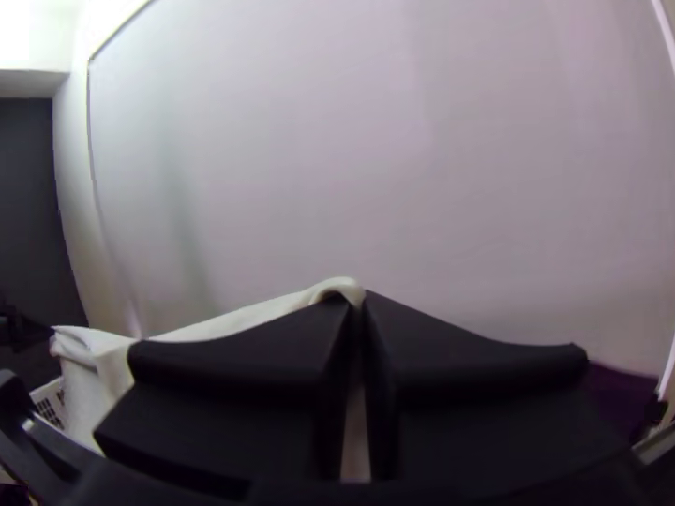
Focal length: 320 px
Looking through the camera, point (x=112, y=140) is about ninety-two centimetres away.
Looking through the camera, point (x=432, y=216) is about sixty-four centimetres away.
In camera coordinates, point (x=172, y=201) has a depth of eighty-nine centimetres.
The image puts point (x=484, y=425) at a depth of four centimetres.
Of the two, point (x=470, y=320) and point (x=103, y=222), the one nearest the camera is point (x=470, y=320).
The distance separating point (x=103, y=222) and point (x=172, y=201) is roughly forty-nine centimetres.
The straight-line distance between point (x=112, y=140) and point (x=484, y=425) is one hundred thirty-one centimetres.
